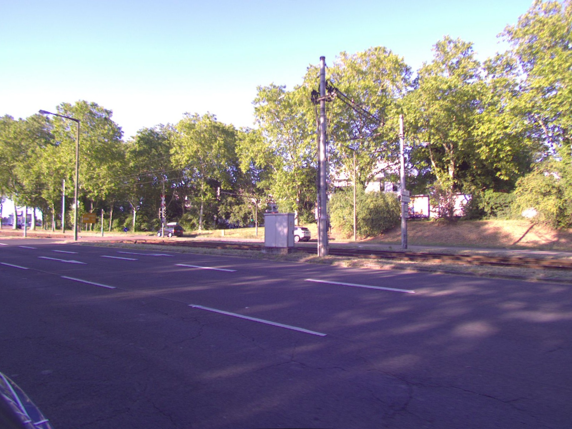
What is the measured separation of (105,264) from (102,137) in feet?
147

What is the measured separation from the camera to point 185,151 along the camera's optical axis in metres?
58.3

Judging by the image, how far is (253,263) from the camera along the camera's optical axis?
1493 cm

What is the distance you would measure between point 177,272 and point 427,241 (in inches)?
1159

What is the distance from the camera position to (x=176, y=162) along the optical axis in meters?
57.0

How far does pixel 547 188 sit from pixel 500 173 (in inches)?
262

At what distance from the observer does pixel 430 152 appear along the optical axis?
47.9 m

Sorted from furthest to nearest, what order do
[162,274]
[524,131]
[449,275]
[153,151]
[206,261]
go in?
[153,151]
[524,131]
[206,261]
[162,274]
[449,275]

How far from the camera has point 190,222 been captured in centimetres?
7364

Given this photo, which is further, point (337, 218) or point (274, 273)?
point (337, 218)

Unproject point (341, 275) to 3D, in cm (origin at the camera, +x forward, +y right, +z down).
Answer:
(1089, 171, 182)

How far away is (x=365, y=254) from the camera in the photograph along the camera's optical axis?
20842 millimetres

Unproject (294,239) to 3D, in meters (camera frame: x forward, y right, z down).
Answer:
(15.67, 0.39, 1.08)

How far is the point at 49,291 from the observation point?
8389mm

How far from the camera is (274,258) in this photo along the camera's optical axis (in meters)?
15.3

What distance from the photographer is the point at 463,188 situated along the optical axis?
1598 inches

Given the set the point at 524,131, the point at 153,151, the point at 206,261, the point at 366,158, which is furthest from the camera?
the point at 153,151

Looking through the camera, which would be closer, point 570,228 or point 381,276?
point 381,276

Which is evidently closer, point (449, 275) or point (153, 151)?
point (449, 275)

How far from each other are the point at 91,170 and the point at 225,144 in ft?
73.8

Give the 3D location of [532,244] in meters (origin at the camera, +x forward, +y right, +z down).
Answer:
(29.50, 20.71, 2.43)

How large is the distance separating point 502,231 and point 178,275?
106 ft

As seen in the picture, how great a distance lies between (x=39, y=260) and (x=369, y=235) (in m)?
31.6
